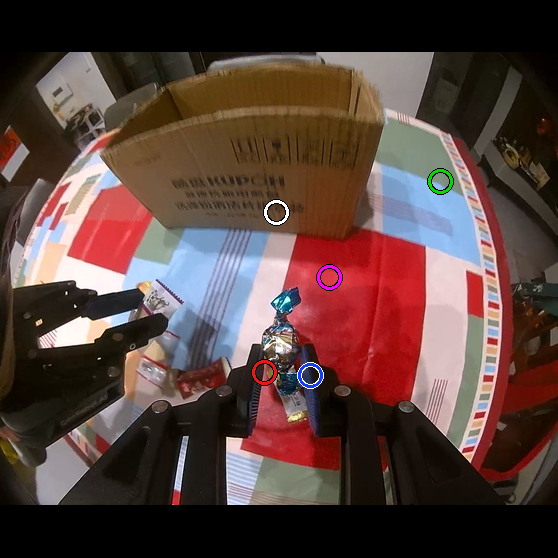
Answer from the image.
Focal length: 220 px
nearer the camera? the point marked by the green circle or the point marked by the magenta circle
the point marked by the magenta circle
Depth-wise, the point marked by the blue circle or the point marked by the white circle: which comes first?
the point marked by the blue circle
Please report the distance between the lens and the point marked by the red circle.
0.195 m
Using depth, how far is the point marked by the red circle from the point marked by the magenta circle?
0.114 m
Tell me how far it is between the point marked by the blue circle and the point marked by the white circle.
0.152 m
